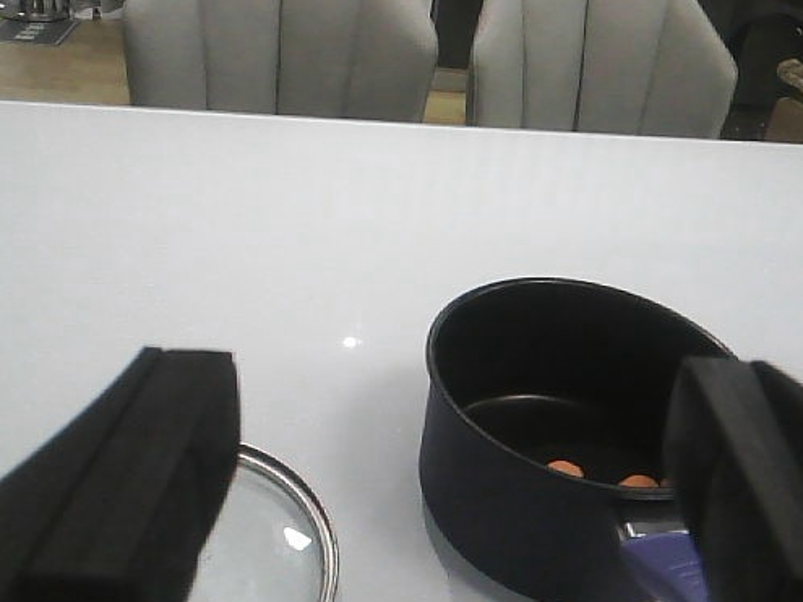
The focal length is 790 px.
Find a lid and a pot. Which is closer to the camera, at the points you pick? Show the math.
Lid: pixel (263, 591), depth ≈ 36.3 cm
Pot: pixel (552, 370), depth ≈ 49.1 cm
Compare the depths: 36.3 < 49.1
Closer to the camera: lid
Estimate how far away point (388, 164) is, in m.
0.820
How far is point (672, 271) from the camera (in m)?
0.696
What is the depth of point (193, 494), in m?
0.088
